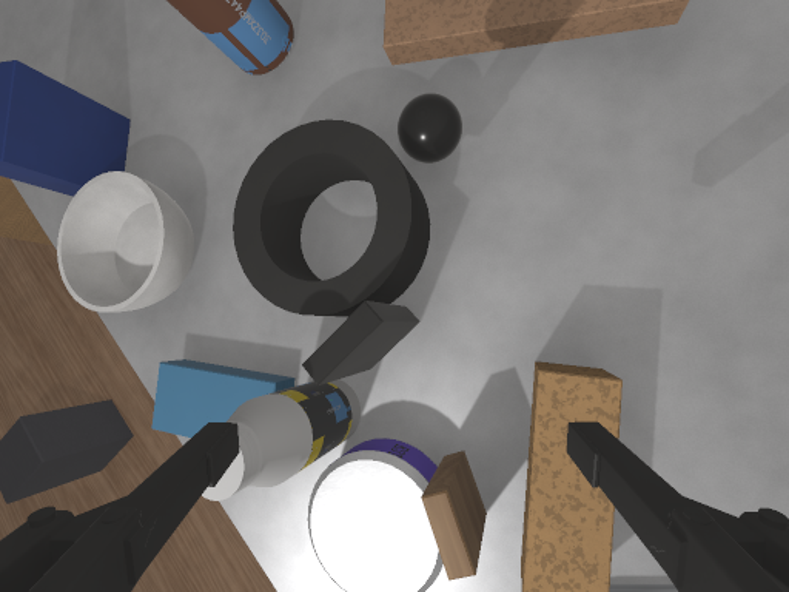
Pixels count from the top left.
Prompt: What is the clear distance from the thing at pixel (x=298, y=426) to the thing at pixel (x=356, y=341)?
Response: ~1.9 centimeters.

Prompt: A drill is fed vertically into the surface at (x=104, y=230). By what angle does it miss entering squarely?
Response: ~69 degrees.

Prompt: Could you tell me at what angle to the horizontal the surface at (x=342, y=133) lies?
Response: ~0 degrees.

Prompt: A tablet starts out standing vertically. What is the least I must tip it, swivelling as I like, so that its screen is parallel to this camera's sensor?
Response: ~72 degrees.

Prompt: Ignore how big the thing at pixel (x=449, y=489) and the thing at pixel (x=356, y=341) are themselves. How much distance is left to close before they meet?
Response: ~7.1 centimeters.

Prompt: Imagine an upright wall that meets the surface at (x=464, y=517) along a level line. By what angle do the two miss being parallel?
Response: ~1 degree.

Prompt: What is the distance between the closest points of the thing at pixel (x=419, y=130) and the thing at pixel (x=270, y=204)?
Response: ~0.6 centimeters.

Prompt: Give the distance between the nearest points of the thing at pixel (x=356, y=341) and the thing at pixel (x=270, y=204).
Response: ~0.8 centimeters.

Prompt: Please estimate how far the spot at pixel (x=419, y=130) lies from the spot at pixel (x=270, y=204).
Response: ~10.2 centimeters.

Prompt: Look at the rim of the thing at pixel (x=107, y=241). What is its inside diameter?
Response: ~9.6 centimeters.

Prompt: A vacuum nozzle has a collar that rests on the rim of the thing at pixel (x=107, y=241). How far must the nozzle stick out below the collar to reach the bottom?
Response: ~3.6 centimeters.

